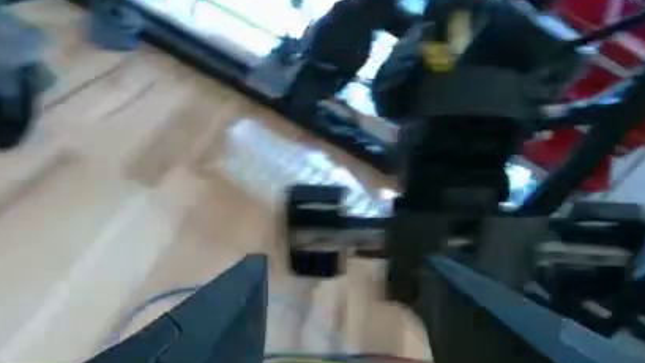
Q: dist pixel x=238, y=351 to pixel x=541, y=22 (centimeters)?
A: 27.6
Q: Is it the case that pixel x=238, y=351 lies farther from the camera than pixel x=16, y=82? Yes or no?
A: No
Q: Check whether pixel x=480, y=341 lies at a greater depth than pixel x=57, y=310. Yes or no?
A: No
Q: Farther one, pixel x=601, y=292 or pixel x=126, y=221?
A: pixel x=126, y=221
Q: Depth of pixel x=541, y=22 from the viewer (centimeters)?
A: 28.3
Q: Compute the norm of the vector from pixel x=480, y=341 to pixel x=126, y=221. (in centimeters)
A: 38.7
